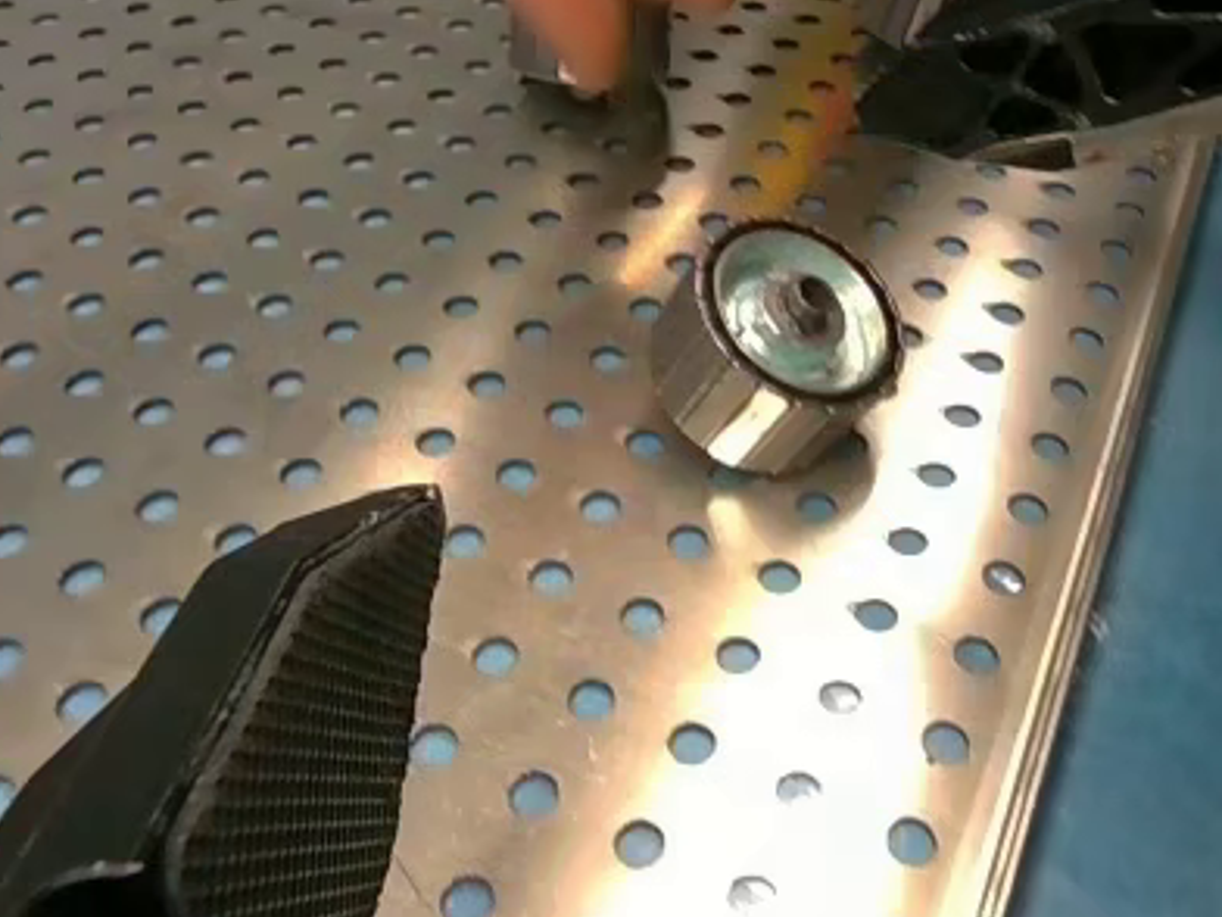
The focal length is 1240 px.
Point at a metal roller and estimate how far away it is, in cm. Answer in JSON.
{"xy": [777, 335], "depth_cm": 18.2}
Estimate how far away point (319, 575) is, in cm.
8.2
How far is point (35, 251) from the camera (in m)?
0.222
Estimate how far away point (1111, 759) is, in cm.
15.9
